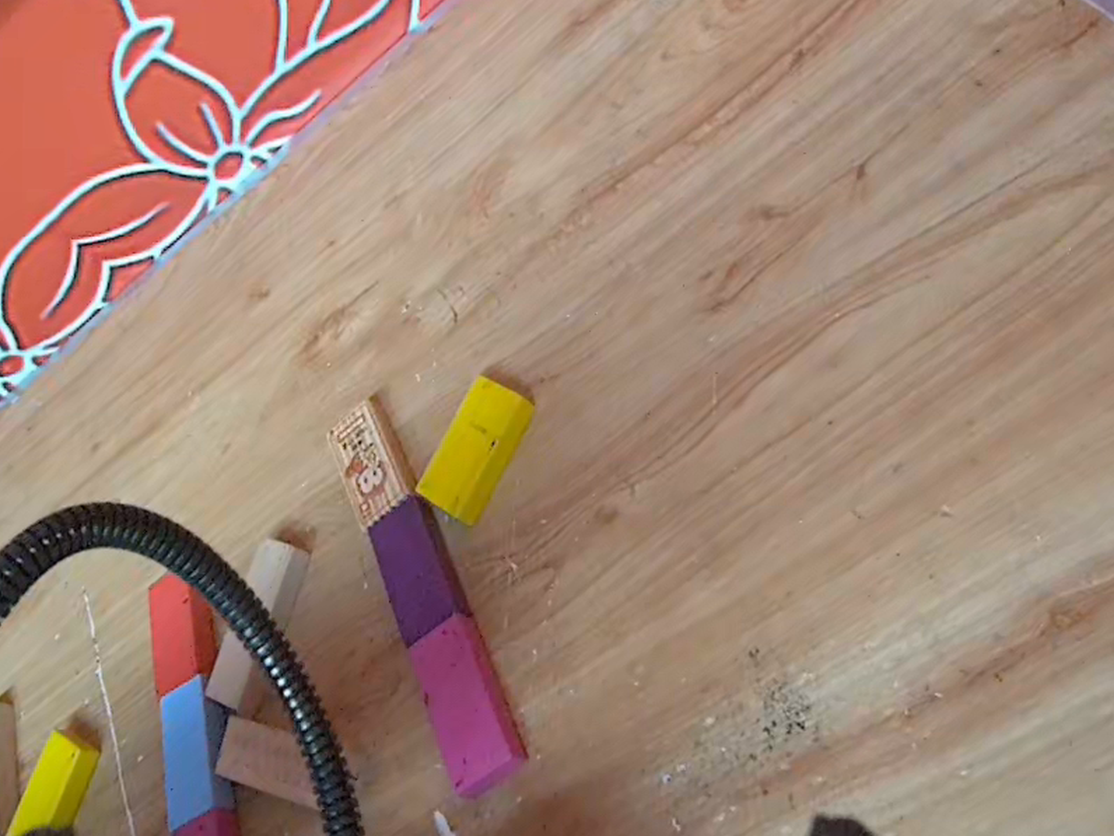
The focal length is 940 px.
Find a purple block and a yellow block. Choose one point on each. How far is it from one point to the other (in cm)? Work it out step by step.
Purple block: at (412, 555), depth ≈ 42.7 cm
Yellow block: at (487, 426), depth ≈ 43.3 cm
Gap across the image ≈ 6.4 cm
Depth gap = 43.3 - 42.7 = 0.6 cm
Straight-line distance = sqrt(gap across the image^2 + depth gap^2) = sqrt(6.4^2 + 0.6^2) = 6.4 cm
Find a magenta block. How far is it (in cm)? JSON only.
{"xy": [477, 735], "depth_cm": 37.2}
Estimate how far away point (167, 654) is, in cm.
48.7
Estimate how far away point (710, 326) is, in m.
0.406
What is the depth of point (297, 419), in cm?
52.5
